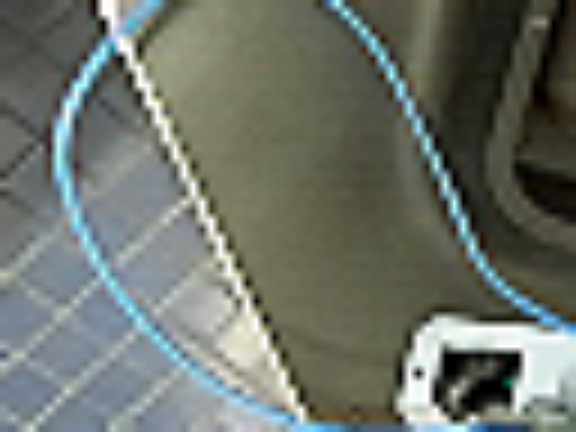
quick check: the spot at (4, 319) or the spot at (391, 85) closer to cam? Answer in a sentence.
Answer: The spot at (391, 85) is in front.
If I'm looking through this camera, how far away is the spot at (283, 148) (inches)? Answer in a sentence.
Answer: I'd estimate 13.0 in.
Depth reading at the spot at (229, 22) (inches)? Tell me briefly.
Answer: 12.4 in, roughly.
